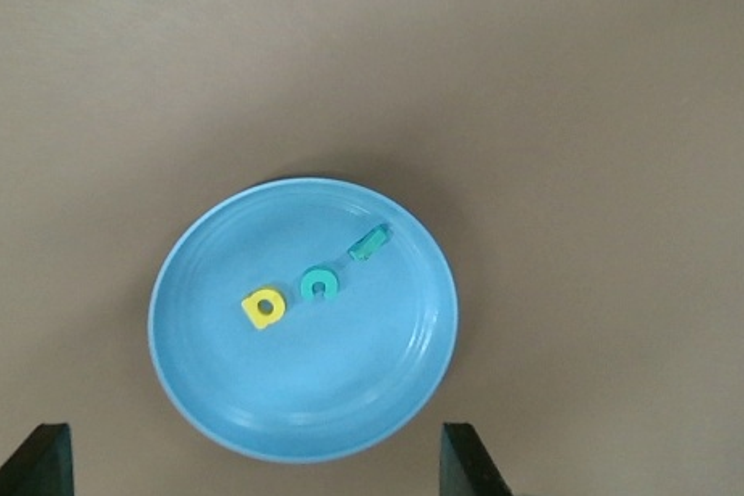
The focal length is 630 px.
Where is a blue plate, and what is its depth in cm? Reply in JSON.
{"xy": [313, 387], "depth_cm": 42.7}
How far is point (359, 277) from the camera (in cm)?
41.1
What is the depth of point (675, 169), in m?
0.416
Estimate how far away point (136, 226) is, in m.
0.397
